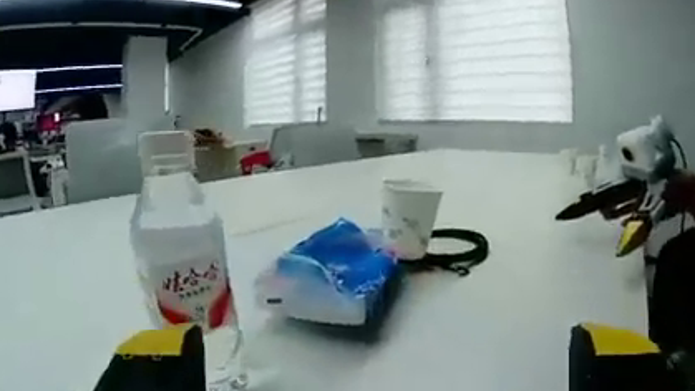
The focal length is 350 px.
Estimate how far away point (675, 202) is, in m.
0.358
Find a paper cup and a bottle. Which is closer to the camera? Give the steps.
Paper cup: at (410, 202), depth ≈ 38.8 cm
Bottle: at (178, 234), depth ≈ 15.5 cm
Depths: 15.5 < 38.8
Closer to the camera: bottle
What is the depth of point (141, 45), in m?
4.412
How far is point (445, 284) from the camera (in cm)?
38.0
